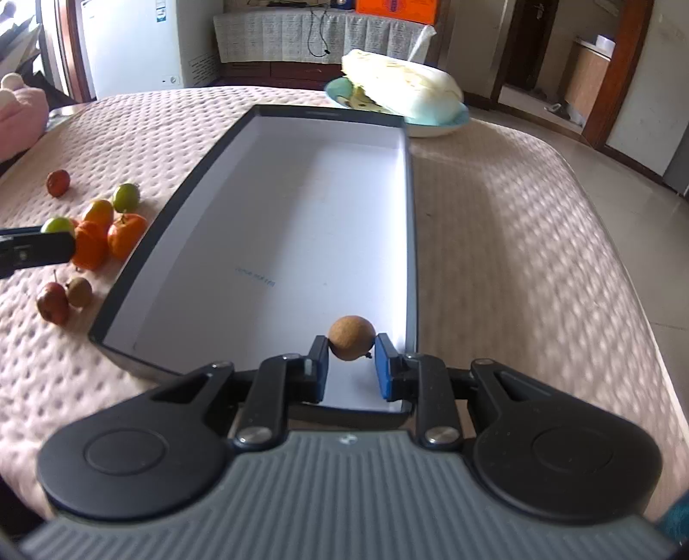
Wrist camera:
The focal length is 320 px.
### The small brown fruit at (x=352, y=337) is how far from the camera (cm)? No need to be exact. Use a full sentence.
Along the camera's viewing axis, the small brown fruit at (x=352, y=337) is 14 cm out.

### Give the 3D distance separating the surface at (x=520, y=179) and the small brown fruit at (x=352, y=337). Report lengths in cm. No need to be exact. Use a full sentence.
The Euclidean distance from the surface at (x=520, y=179) to the small brown fruit at (x=352, y=337) measures 31 cm.

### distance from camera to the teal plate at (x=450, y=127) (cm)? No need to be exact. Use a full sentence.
The range from the camera to the teal plate at (x=450, y=127) is 35 cm.

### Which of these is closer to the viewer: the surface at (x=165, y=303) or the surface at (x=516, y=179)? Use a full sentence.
Of the surface at (x=165, y=303) and the surface at (x=516, y=179), the one in front from the camera's view is the surface at (x=165, y=303).

